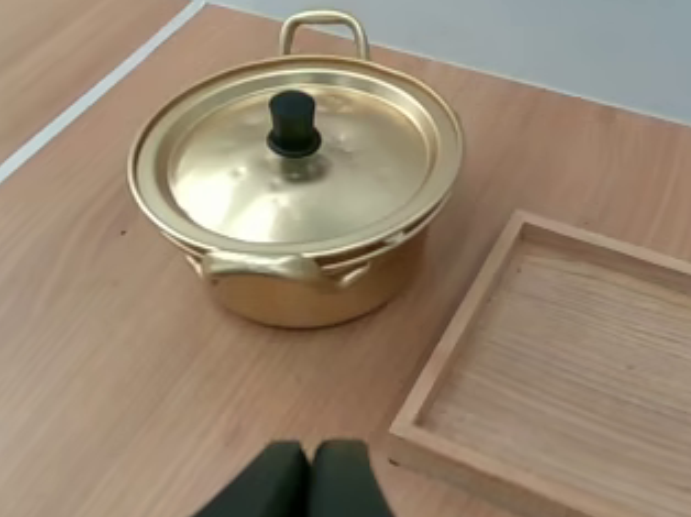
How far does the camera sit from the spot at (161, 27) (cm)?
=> About 67.5 cm.
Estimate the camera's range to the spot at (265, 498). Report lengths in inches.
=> About 3.8 in.
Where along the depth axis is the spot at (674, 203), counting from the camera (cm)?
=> About 50.6 cm.
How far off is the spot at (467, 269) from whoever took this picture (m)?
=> About 0.482 m.
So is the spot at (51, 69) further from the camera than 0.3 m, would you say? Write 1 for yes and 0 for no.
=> 1
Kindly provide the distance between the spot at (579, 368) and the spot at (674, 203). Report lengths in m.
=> About 0.149 m.
